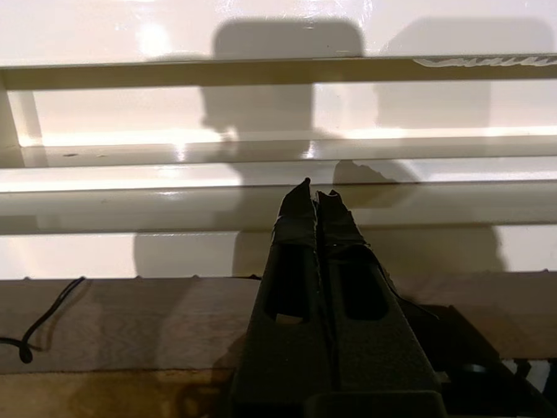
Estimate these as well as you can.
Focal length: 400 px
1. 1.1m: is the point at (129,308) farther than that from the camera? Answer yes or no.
no
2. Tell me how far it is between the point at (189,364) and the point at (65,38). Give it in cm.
59.6cm
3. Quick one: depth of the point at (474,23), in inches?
6.1in
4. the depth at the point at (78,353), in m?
0.647m
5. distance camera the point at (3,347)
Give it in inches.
25.3in
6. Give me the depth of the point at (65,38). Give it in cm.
15.5cm
